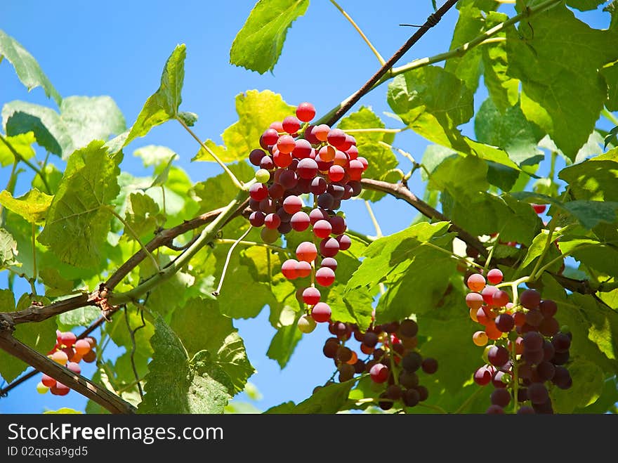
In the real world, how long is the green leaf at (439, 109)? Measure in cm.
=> about 12.5 cm
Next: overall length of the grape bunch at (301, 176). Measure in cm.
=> about 16.4 cm
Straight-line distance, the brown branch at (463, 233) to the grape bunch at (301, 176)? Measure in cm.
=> about 16.9 cm
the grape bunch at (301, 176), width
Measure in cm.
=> about 8.0 cm
